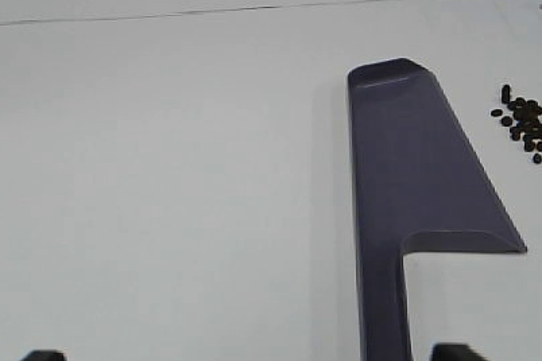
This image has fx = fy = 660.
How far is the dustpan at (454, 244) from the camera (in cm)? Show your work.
Real span ≈ 10.9 cm
Endpoints: (355, 249), (523, 241)
Span in pixels = √((523 − 355)² + (249 − 241)²) = 168 px
Distance from the camera = focal length × real span / span in pixels = 660 × 10.9 / 168 = 42.8 cm
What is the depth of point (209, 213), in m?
0.475
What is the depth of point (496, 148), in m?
0.497
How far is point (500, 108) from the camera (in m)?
0.524
